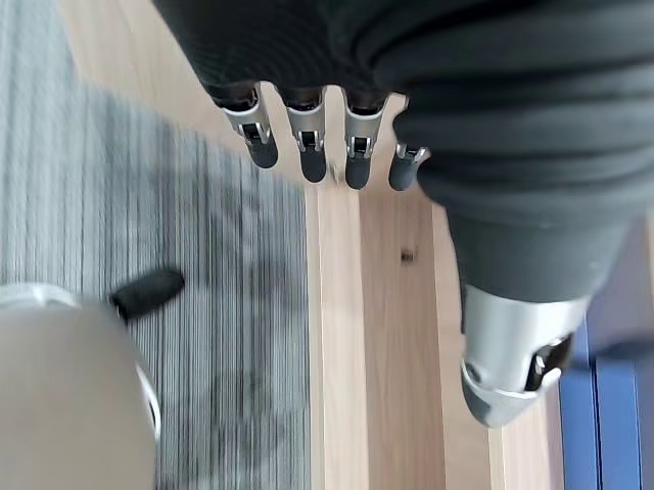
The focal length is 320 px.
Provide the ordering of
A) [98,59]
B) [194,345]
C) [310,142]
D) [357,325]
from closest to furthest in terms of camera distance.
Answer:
[310,142] < [98,59] < [194,345] < [357,325]

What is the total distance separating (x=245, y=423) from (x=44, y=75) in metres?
0.70

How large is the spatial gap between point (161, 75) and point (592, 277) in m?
0.54

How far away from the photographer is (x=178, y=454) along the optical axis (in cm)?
57.4

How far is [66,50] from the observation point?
0.53 meters

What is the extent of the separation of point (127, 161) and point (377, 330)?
0.59 meters

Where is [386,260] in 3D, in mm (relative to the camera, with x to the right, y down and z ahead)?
(124, -4, 750)

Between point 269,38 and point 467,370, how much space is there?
0.09 meters

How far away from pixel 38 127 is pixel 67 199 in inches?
4.75

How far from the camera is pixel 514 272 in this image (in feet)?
0.21

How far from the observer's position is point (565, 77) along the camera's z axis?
0.149ft

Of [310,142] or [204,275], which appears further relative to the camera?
[204,275]

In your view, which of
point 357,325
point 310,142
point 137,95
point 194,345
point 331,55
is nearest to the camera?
point 331,55

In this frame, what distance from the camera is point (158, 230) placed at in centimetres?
58.3

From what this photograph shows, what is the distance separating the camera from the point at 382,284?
0.74m

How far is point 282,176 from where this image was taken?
67.7cm

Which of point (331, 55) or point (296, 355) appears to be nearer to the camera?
point (331, 55)

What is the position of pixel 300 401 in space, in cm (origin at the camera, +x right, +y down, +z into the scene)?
(-7.2, 30.6, 69.9)

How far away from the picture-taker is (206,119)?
1.759 feet

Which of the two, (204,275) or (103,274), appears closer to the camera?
(103,274)

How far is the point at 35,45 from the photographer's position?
50.6cm

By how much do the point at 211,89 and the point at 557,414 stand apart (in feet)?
1.50

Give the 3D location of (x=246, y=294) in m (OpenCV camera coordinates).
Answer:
(-0.180, 0.066, 0.657)
